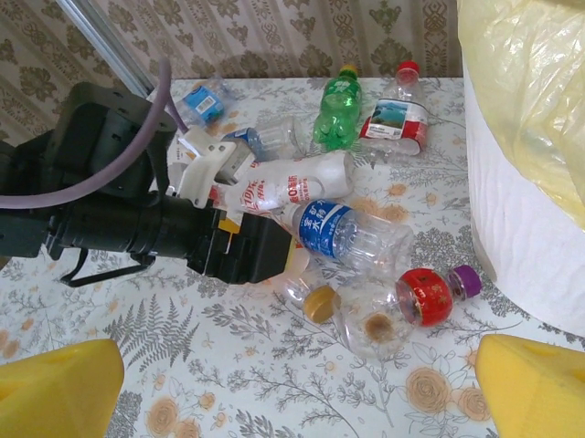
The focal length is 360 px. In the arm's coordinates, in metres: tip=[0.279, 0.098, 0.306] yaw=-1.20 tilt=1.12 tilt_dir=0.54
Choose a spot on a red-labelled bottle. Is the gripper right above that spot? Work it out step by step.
Red-labelled bottle: pixel (406, 310)
Where the gripper would land: below the image
Error right in the image ≈ 0.025 m
Error up in the image ≈ 0.113 m
Image right, in the arm's axes = (cos(yaw), sin(yaw)) = (cos(-1.20), sin(-1.20)) = (0.362, -0.932)
Image up, in the arm's axes = (-sin(yaw), cos(yaw)) = (0.932, 0.362)
Move = error right * image right + error up * image up = 0.025 * (0.362, -0.932) + 0.113 * (0.932, 0.362) = (0.114, 0.018) m
Target = tip + move = (0.279, 0.098) + (0.114, 0.018) = (0.393, 0.116) m
Distance to move = sqrt(0.114^2 + 0.018^2) = 0.115 m
Lined up (within 0.02 m)? 0.115 >= 0.02, so no
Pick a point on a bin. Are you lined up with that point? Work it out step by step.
Bin: pixel (521, 246)
Where the gripper would land: below the image
Error right in the image ≈ 0.115 m
Error up in the image ≈ 0.110 m
Image right, in the arm's axes = (cos(yaw), sin(yaw)) = (cos(-1.20), sin(-1.20)) = (0.362, -0.932)
Image up, in the arm's axes = (-sin(yaw), cos(yaw)) = (0.932, 0.362)
Move = error right * image right + error up * image up = 0.115 * (0.362, -0.932) + 0.110 * (0.932, 0.362) = (0.144, -0.067) m
Target = tip + move = (0.279, 0.098) + (0.144, -0.067) = (0.423, 0.031) m
Distance to move = sqrt(0.144^2 + (-0.067)^2) = 0.159 m
Lined up (within 0.02 m)? 0.159 >= 0.02, so no
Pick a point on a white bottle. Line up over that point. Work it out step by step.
White bottle: pixel (292, 187)
Where the gripper would land: below the image
Error right in the image ≈ -0.087 m
Error up in the image ≈ 0.297 m
Image right, in the arm's axes = (cos(yaw), sin(yaw)) = (cos(-1.20), sin(-1.20)) = (0.362, -0.932)
Image up, in the arm's axes = (-sin(yaw), cos(yaw)) = (0.932, 0.362)
Move = error right * image right + error up * image up = -0.087 * (0.362, -0.932) + 0.297 * (0.932, 0.362) = (0.245, 0.189) m
Target = tip + move = (0.279, 0.098) + (0.245, 0.189) = (0.524, 0.287) m
Distance to move = sqrt(0.245^2 + 0.189^2) = 0.309 m
Already lined up (within 0.02 m)? 0.309 >= 0.02, so no
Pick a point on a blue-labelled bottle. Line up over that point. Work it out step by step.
Blue-labelled bottle: pixel (329, 228)
Where the gripper would land: below the image
Error right in the image ≈ -0.038 m
Error up in the image ≈ 0.204 m
Image right, in the arm's axes = (cos(yaw), sin(yaw)) = (cos(-1.20), sin(-1.20)) = (0.362, -0.932)
Image up, in the arm's axes = (-sin(yaw), cos(yaw)) = (0.932, 0.362)
Move = error right * image right + error up * image up = -0.038 * (0.362, -0.932) + 0.204 * (0.932, 0.362) = (0.176, 0.109) m
Target = tip + move = (0.279, 0.098) + (0.176, 0.109) = (0.455, 0.207) m
Distance to move = sqrt(0.176^2 + 0.109^2) = 0.207 m
Already lined up (within 0.02 m)? 0.207 >= 0.02, so no
